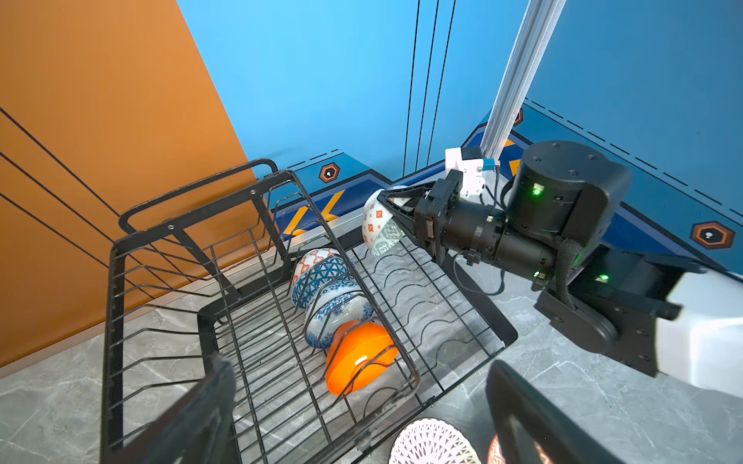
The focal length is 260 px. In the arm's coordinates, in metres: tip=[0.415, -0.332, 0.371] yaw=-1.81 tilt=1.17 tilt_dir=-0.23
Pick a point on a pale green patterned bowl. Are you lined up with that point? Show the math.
Pale green patterned bowl: at (377, 229)
Where the gripper would land, going straight down: (367, 442)
Gap right in the picture ≈ 0.021 m
Gap up in the picture ≈ 0.204 m
Picture right, in the arm's axes = (cos(yaw), sin(yaw)) = (cos(-1.81), sin(-1.81)) = (-0.237, -0.972)
Picture up, in the arm's axes = (-sin(yaw), cos(yaw)) = (0.972, -0.237)
Move = gap right × picture right + gap up × picture up = 0.021 × (-0.237, -0.972) + 0.204 × (0.972, -0.237) = (0.193, -0.069) m
New position = tip + move = (0.415, -0.332) + (0.193, -0.069) = (0.608, -0.401) m
Length of the move = √(0.193² + (-0.069)²) = 0.205 m
Lined up (within 0.02 m)? 0.205 ≥ 0.02, so no
